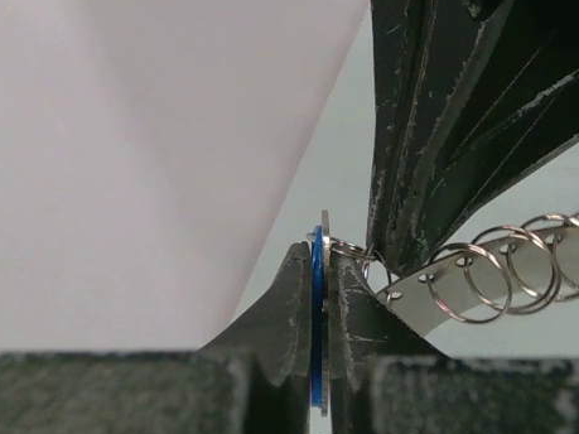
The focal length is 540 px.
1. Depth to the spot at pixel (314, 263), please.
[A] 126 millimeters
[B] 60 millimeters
[A]
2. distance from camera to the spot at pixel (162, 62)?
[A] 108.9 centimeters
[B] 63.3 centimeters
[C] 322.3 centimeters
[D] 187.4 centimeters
[B]
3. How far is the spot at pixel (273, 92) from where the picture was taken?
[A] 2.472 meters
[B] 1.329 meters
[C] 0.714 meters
[C]
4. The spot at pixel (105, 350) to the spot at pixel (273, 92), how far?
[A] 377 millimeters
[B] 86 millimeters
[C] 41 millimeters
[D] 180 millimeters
[A]
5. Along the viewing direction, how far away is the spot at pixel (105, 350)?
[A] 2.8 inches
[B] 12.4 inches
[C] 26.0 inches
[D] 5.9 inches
[C]
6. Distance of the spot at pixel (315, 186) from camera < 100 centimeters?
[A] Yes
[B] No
[A]
